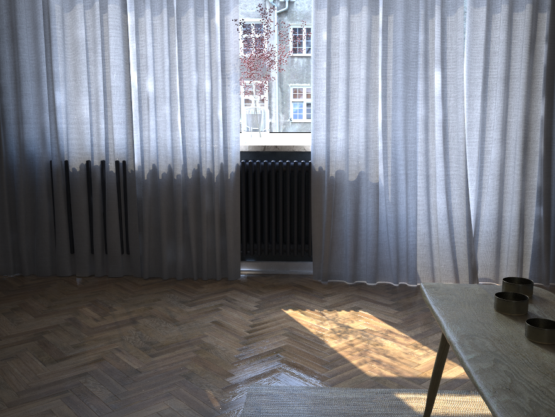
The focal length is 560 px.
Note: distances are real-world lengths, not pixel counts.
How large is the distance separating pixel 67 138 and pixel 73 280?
2.90 feet

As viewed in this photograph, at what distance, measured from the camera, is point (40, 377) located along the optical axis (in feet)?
7.08

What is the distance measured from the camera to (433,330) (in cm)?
261

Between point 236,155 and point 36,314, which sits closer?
point 36,314

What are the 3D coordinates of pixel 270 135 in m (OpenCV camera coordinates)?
(-0.04, -0.48, 3.73)

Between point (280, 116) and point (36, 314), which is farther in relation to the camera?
point (280, 116)

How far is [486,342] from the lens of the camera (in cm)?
104

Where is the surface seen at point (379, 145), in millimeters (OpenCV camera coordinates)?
(611, -377, 3321)

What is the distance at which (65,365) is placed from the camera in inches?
88.9

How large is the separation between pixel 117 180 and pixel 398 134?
1.75 m

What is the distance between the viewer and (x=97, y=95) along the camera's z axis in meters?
3.45

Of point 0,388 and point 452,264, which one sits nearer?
point 0,388

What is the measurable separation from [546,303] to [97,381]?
5.28 ft

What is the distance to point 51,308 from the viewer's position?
9.77 ft

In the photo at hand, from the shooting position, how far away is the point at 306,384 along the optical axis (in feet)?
6.80

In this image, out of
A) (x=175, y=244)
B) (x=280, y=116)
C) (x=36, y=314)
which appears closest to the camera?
(x=36, y=314)

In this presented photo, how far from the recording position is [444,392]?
1994 mm

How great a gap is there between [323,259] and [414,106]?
3.47 feet

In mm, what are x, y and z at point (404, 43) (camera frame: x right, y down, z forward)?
(733, -951, 3221)

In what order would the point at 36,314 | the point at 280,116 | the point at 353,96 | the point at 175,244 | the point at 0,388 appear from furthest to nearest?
1. the point at 280,116
2. the point at 175,244
3. the point at 353,96
4. the point at 36,314
5. the point at 0,388

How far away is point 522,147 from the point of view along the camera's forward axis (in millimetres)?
3260

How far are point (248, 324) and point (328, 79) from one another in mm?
1486

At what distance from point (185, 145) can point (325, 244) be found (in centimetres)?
103
